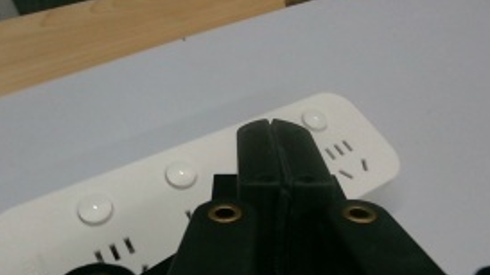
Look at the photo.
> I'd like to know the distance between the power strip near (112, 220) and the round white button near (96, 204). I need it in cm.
Approx. 1.0 centimeters
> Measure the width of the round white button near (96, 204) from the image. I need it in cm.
Approx. 1.4 centimeters
